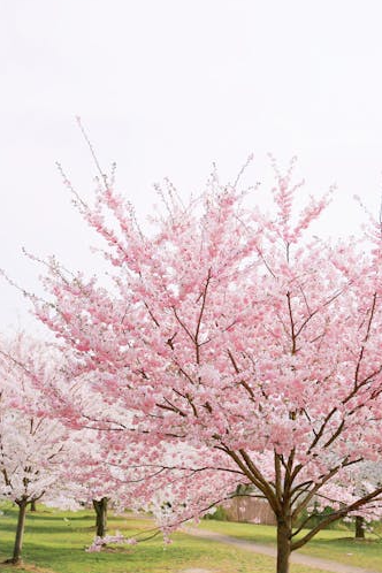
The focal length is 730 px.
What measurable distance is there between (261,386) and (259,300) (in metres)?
1.40

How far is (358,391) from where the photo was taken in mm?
10798

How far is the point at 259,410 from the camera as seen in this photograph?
10778 millimetres

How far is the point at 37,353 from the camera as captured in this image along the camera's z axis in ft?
73.2

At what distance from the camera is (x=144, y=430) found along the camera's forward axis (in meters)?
10.8

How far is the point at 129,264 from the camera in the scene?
10860mm

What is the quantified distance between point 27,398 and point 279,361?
9779 millimetres

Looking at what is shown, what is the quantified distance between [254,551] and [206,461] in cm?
1747

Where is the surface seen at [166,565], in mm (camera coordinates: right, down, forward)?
(-757, 8550, 22822)

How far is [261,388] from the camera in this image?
10.9 meters

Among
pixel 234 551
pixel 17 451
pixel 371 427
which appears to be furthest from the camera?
pixel 234 551

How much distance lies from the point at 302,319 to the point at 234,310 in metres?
1.49

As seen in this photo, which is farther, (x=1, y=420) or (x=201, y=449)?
(x=1, y=420)

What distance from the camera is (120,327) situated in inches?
416

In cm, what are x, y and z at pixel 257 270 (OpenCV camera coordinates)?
(109, -25, 1198)

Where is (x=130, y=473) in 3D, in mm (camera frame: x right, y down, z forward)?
(-1075, 3325, 13163)

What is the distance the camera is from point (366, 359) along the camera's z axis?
1064 centimetres

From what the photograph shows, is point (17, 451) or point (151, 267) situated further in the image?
point (17, 451)

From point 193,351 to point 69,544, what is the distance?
60.8ft

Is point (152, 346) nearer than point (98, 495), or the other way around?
point (152, 346)

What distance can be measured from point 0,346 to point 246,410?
43.1 feet

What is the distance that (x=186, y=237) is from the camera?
35.5ft

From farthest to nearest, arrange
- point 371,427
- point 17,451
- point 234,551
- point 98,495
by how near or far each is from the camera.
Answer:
1. point 234,551
2. point 17,451
3. point 98,495
4. point 371,427
